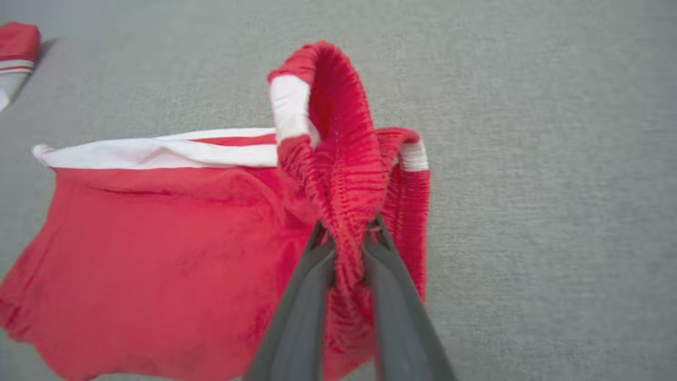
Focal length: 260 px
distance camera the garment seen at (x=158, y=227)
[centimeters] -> About 18 cm.
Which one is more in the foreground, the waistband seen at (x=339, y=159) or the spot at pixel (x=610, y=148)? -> The waistband seen at (x=339, y=159).
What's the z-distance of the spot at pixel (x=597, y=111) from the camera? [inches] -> About 6 in.
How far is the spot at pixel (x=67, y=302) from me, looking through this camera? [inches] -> About 7 in.
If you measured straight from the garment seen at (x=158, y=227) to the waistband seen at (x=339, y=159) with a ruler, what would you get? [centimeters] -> About 15 cm.
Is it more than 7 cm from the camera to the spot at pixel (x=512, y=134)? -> Yes.
